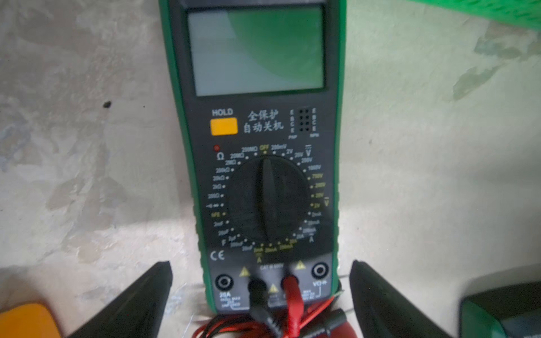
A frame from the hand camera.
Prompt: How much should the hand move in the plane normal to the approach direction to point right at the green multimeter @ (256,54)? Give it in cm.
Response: 0.2 cm to the left / 9.1 cm up

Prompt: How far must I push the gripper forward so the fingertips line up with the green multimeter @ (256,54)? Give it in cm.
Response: 3.4 cm

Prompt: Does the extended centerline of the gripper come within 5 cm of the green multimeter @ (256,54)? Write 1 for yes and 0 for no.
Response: 0

